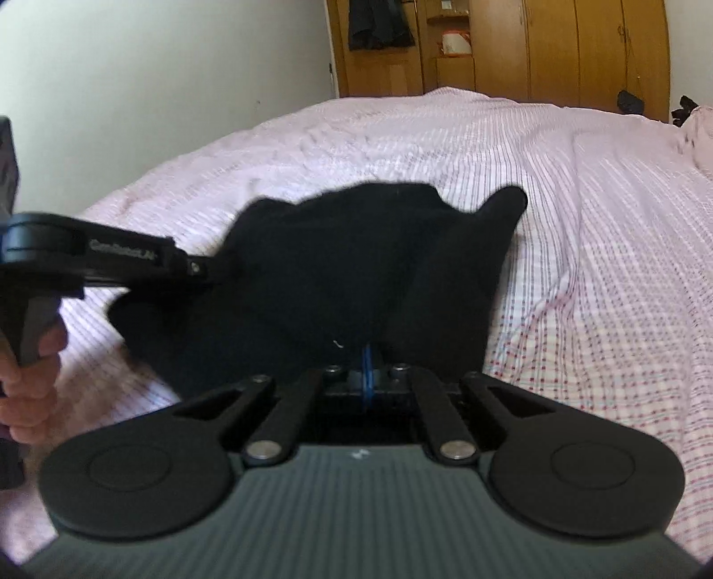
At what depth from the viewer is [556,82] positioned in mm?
1905

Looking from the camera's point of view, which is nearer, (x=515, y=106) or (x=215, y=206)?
(x=215, y=206)

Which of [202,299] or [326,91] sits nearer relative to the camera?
[202,299]

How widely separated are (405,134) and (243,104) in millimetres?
2453

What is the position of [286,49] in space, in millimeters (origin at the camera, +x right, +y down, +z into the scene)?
(-785, -2384, 2613)

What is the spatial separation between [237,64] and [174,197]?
8.265 feet

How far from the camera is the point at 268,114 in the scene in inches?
105.83

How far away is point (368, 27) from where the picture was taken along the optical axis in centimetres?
271.4

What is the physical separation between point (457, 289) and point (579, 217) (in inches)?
8.74

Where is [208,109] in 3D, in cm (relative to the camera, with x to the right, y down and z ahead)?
(-120.6, -138.4, 208.0)

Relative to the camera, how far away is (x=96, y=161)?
1391mm

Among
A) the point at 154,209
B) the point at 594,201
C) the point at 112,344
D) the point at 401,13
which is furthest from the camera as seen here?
the point at 401,13

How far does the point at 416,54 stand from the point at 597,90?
189.4 cm

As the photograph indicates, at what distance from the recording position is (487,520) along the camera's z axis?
45mm

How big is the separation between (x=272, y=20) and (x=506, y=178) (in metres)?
3.283

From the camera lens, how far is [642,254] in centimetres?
21.9

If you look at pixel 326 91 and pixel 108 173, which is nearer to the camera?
pixel 108 173

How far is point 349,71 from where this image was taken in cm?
330.9

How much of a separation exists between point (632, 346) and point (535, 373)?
73 mm

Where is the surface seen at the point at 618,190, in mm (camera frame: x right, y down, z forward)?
(329, -128, 326)

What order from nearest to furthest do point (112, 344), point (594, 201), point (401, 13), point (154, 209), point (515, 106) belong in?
point (112, 344) → point (594, 201) → point (154, 209) → point (515, 106) → point (401, 13)

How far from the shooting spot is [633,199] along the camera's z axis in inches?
11.95

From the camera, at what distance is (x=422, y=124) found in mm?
681
